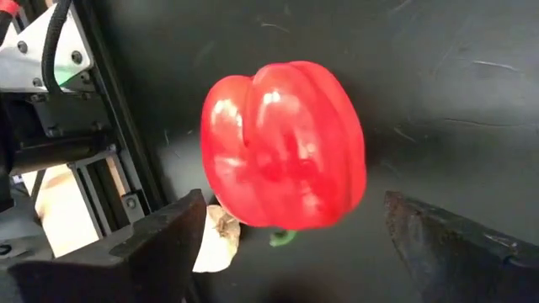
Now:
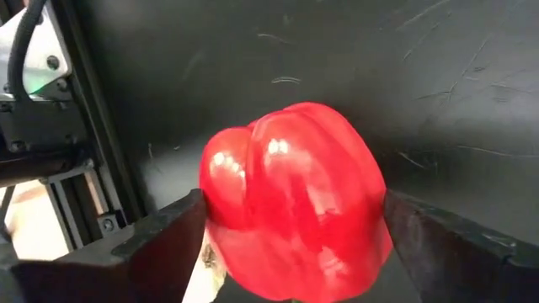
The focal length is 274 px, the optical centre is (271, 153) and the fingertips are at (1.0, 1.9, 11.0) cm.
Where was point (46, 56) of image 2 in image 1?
[71, 52]
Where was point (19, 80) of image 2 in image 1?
[51, 74]
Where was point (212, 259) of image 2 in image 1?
[225, 229]
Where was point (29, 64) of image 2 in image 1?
[57, 59]
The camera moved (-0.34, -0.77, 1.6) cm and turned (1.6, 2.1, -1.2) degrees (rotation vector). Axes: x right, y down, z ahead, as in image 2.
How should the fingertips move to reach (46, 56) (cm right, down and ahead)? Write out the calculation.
Same point in image 1: (71, 52)
Lens distortion: small
With the camera's turn undone = (71, 52) rotated by (-1.6, -2.1, 1.2) degrees = (59, 54)
Shift in x = 59 − 46 = 13 px
Pixels from centre = 59 − 271 = -212 px
Depth = (focal length × move right − pixels from centre × move ahead) ÷ shift = (274 × (-0.34) − (-212) × 1.6) ÷ 13 = (-93.16 − (-339.2)) ÷ 13 = 246.04 ÷ 13 = 18.9 cm
Right of the camera ≈ -15.8 cm
Down from the camera ≈ -6.8 cm
Offset = (right, down, depth) − fingertips = (-15.8, -6.8, 18.9) − (1.0, 1.9, 11.0) = (-16.8, -8.7, 7.9) cm
If I closed now, would that point be between the fingertips? no
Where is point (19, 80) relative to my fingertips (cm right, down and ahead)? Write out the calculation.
Same point in image 1: (51, 74)
Lens distortion: small
With the camera's turn undone = (51, 74) rotated by (-1.6, -2.1, 1.2) degrees = (38, 75)
Shift in x = 38 − 19 = 19 px
Pixels from centre = 38 − 271 = -233 px
Depth = (focal length × move right − pixels from centre × move ahead) ÷ shift = (274 × (-0.34) − (-233) × 1.6) ÷ 19 = (-93.16 − (-372.8)) ÷ 19 = 279.64 ÷ 19 = 14.7 cm
Right of the camera ≈ -13.7 cm
Down from the camera ≈ -4.0 cm
Offset = (right, down, depth) − fingertips = (-13.7, -4.0, 14.7) − (1.0, 1.9, 11.0) = (-14.7, -5.9, 3.7) cm
If I closed now, would that point be between the fingertips? no
